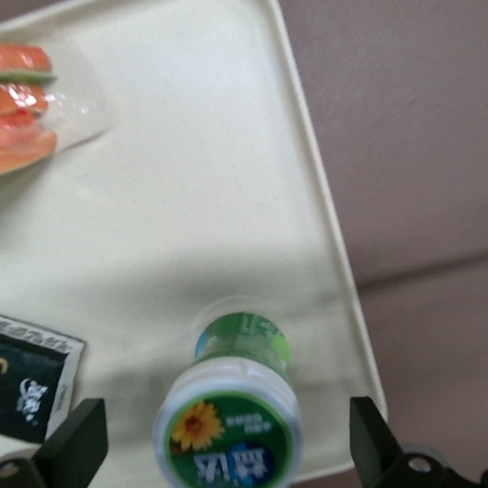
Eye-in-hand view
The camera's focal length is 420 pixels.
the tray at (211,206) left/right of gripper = left
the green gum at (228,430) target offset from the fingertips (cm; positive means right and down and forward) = [+0.0, +0.5, -1.1]
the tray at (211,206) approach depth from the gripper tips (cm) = 7.0
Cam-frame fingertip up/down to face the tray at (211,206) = up
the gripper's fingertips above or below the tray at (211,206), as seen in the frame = below
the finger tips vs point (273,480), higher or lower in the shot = higher
